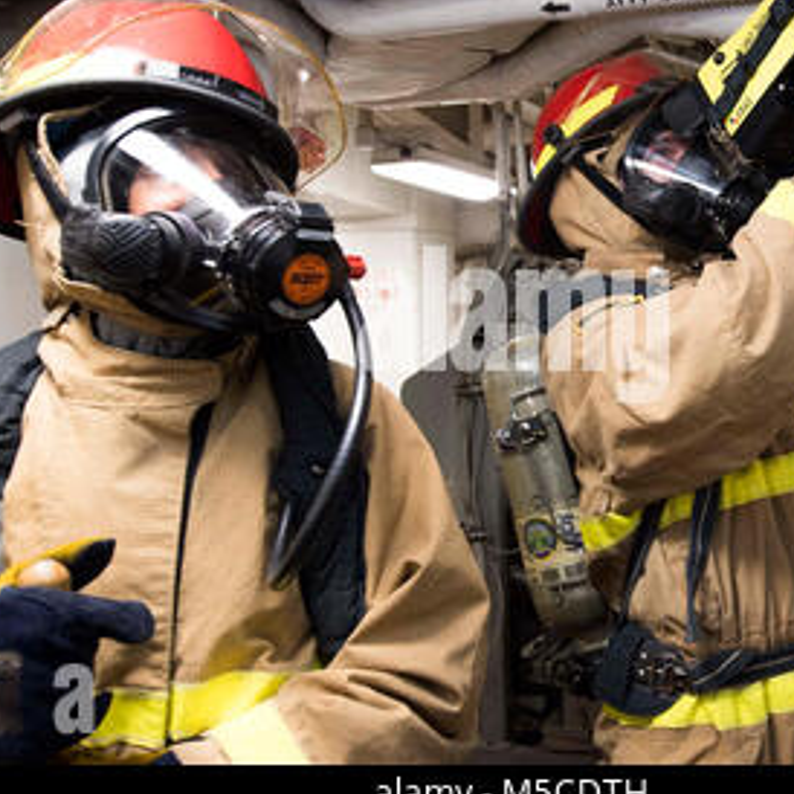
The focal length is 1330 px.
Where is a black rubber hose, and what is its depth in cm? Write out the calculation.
Position in the image: (340, 462)
Edge pixels: (285, 586), (352, 291)
Size in the image = sqrt((352 - 285)^2 + (586 - 291)^2) = 303 px
True size: about 29.3 cm
Distance from the camera = focal length * true size / size in the image = 1330 * 29.3 / 303 = 128.6 cm
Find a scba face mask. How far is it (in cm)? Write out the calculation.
Position in the image: (192, 224)
Edge pixels: (33, 152), (340, 297)
Size in the image = sqrt((340 - 33)^2 + (297 - 152)^2) = 340 px
True size: about 32.7 cm
Distance from the camera = focal length * true size / size in the image = 1330 * 32.7 / 340 = 127.9 cm
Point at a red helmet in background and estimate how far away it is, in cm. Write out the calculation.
Position in the image: (578, 126)
Edge pixels: (520, 236), (630, 53)
Size in the image = sqrt((630 - 520)^2 + (236 - 53)^2) = 214 px
True size: about 30.8 cm
Distance from the camera = focal length * true size / size in the image = 1330 * 30.8 / 214 = 191.4 cm
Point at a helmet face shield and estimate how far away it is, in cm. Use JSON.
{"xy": [140, 73], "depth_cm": 134.1}
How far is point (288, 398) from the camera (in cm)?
136.0
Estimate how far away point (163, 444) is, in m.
1.31
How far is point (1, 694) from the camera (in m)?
1.12
